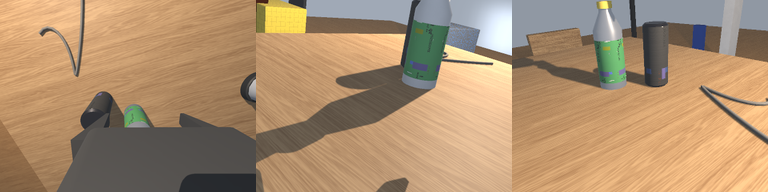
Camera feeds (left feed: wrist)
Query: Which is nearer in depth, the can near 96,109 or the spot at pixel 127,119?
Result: The can near 96,109.
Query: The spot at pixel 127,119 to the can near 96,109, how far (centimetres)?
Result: About 9.4 centimetres.
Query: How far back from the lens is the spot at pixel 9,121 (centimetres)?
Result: About 37.0 centimetres.
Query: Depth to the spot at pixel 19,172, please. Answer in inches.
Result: About 47.7 inches.
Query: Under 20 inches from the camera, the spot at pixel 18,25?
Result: Yes.
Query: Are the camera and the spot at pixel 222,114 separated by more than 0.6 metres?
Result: No.
